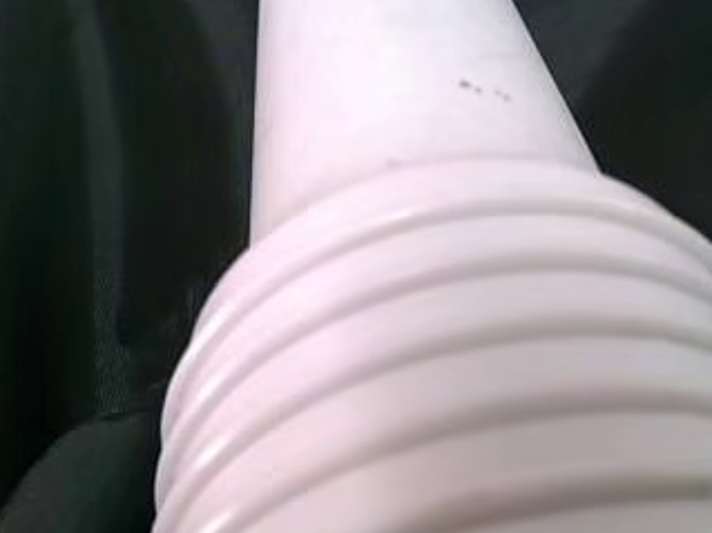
Say the depth of the spot at <268, 273>. (Unit: inches)
about 2.6 inches
which one closer to camera, the spot at <693, 241> or the spot at <3, 159>?
the spot at <693, 241>
Looking at this photo, what's the depth of the spot at <572, 215>, in inches?
about 2.5 inches
